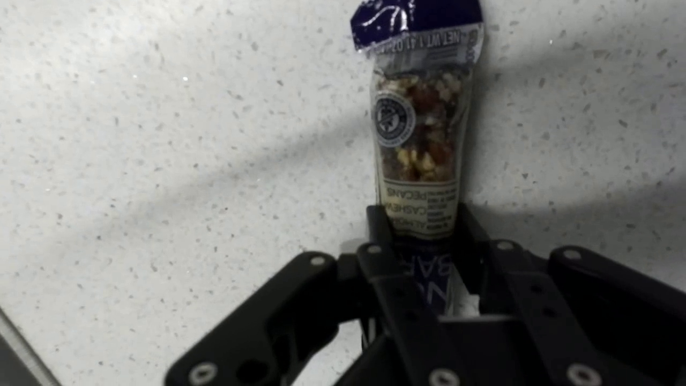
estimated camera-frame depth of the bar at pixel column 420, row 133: 14.4 centimetres
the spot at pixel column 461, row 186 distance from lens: 16.5 centimetres
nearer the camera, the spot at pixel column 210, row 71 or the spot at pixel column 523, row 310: The spot at pixel column 523, row 310
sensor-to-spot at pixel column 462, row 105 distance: 14.4 centimetres
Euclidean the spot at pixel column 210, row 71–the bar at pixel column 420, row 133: 8.9 centimetres
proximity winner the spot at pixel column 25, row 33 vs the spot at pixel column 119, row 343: The spot at pixel column 25, row 33
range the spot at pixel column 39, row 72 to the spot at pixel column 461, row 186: 18.7 centimetres
